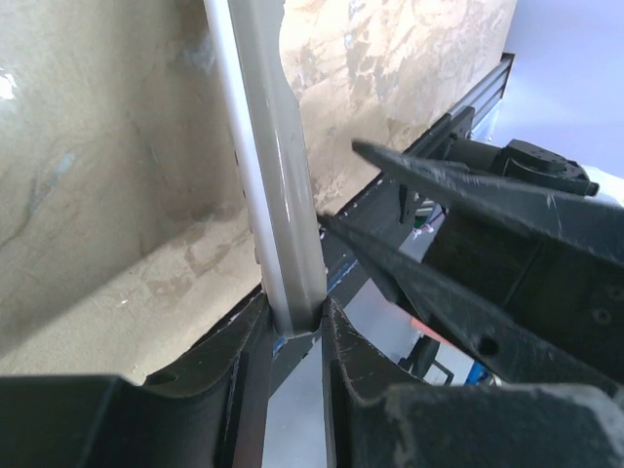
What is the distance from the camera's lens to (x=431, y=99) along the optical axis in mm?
380

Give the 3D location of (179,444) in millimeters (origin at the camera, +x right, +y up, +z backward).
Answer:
(-19, -28, -52)

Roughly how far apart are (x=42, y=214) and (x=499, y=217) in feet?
0.52

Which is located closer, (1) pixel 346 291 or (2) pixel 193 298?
(2) pixel 193 298

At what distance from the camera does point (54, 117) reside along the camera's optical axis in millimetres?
111

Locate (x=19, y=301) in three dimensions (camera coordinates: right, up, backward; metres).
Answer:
(-0.097, -0.021, -0.123)

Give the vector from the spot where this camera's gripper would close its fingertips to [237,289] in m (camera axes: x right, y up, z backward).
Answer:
(-0.039, -0.006, -0.075)

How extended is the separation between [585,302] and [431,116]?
0.977 feet

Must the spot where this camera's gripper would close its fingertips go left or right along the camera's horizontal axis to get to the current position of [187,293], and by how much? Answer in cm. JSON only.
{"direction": "left", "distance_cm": 5.7}

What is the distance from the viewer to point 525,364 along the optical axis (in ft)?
0.45

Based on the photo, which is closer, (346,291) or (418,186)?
(418,186)

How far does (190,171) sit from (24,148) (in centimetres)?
6.1

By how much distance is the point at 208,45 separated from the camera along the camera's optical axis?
0.476ft

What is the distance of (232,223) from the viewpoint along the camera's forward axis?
7.78 inches

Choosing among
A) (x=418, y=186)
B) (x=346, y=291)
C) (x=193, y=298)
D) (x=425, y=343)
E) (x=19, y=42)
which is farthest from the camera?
(x=425, y=343)

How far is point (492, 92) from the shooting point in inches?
22.99

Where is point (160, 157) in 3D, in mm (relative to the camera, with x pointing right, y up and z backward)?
(-61, 31, -146)

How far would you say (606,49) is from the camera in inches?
20.63

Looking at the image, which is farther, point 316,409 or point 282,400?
point 316,409

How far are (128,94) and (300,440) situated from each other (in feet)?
1.28

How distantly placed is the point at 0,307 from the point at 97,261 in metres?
0.03

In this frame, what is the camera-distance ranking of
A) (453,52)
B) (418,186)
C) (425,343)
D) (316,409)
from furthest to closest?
(425,343) → (316,409) → (453,52) → (418,186)

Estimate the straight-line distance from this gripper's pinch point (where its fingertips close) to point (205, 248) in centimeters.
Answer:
6.4

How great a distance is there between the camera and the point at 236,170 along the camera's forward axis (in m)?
0.18

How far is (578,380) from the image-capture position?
0.13m

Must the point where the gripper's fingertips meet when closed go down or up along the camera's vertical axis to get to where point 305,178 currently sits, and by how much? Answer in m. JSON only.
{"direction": "up", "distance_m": 0.043}
